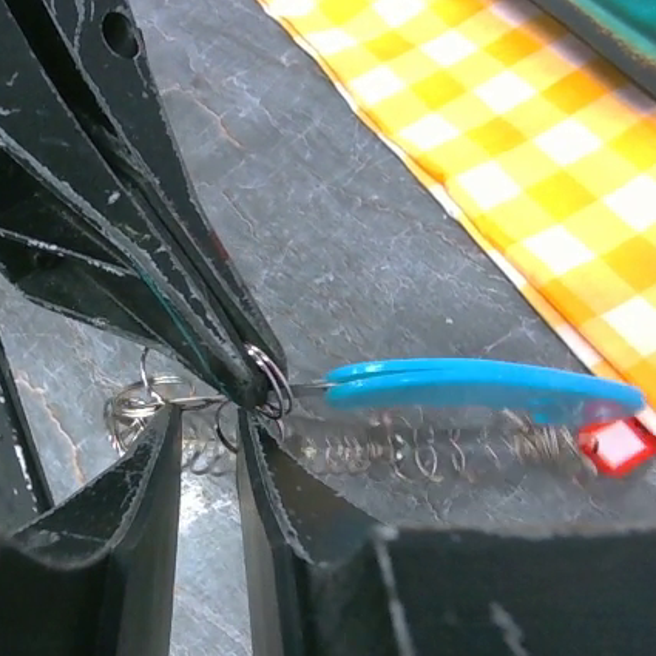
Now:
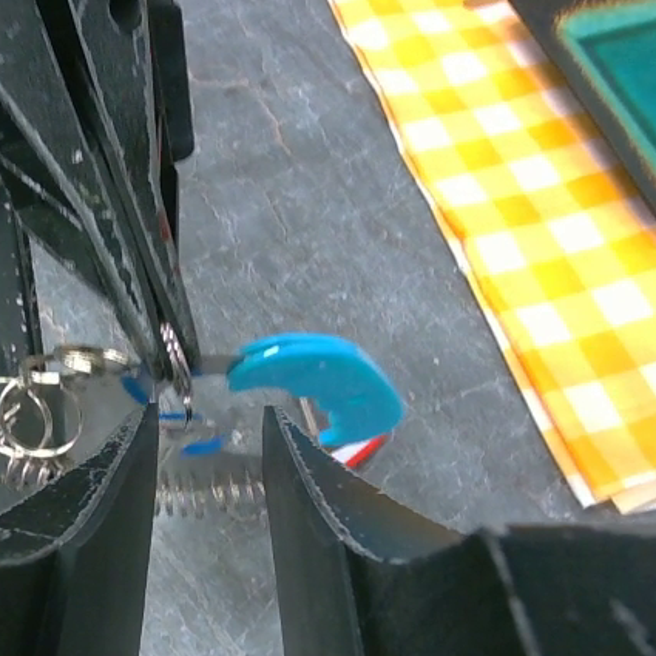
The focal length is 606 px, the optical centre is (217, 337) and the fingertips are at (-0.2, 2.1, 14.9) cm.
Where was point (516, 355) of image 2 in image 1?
[537, 291]
